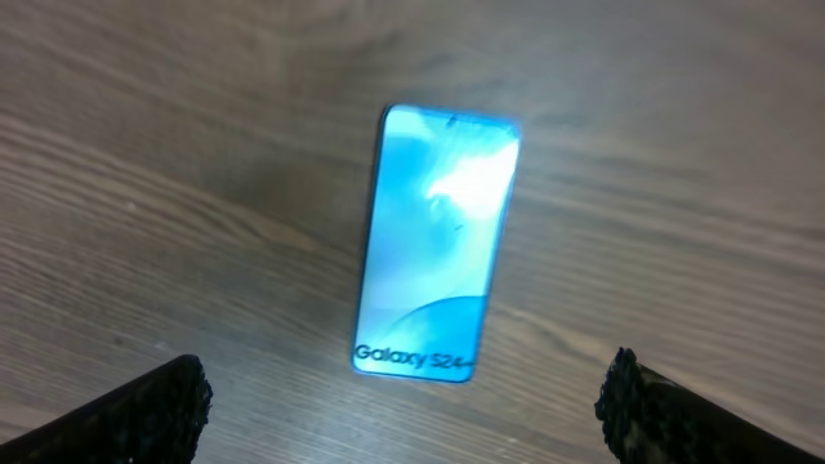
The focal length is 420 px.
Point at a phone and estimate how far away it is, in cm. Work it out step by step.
Pixel: (447, 150)
Edge pixels: (415, 377), (453, 111)
Apparent span = sqrt((453 - 415)**2 + (377 - 111)**2) = 269 px
True span ~ 15.8 cm
Depth = focal length * true span / apparent span = 420 * 15.8 / 269 = 24.7 cm
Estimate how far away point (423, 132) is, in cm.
22.9
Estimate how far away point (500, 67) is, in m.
0.233
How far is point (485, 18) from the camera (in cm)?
22.8
